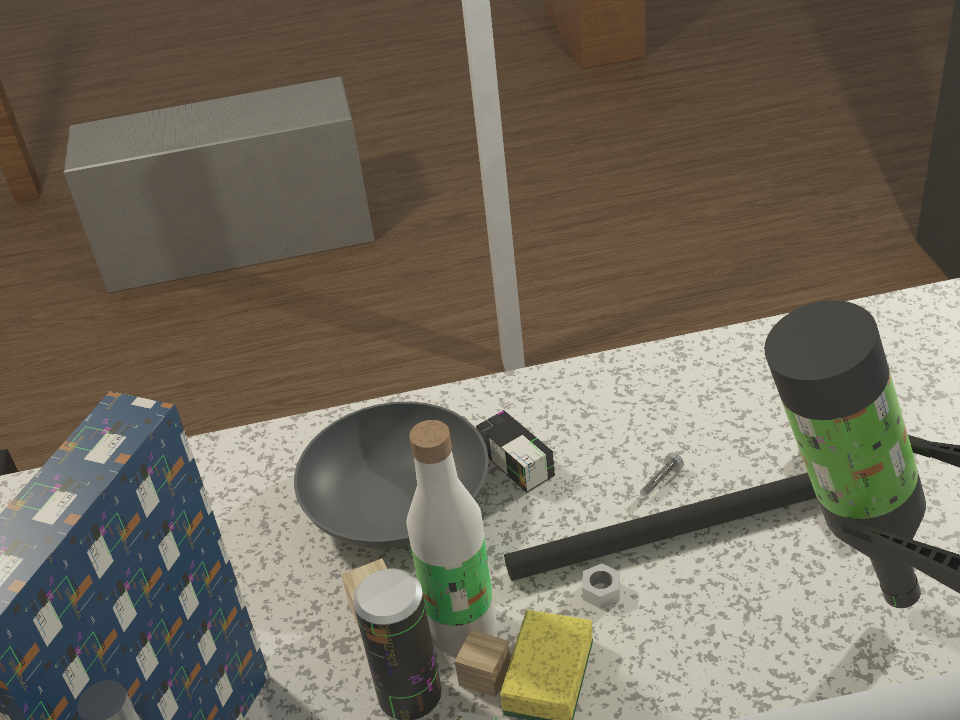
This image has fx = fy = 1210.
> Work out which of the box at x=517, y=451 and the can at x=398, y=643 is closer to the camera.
can
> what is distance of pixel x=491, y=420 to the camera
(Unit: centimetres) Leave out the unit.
119.4
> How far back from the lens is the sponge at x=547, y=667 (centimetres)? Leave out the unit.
97.2
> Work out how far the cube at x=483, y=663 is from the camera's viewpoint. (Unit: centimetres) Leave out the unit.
97.6
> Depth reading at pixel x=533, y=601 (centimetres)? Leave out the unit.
106.1
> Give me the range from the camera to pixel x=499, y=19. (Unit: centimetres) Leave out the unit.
414.0
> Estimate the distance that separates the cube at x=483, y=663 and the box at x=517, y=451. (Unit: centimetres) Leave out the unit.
24.2
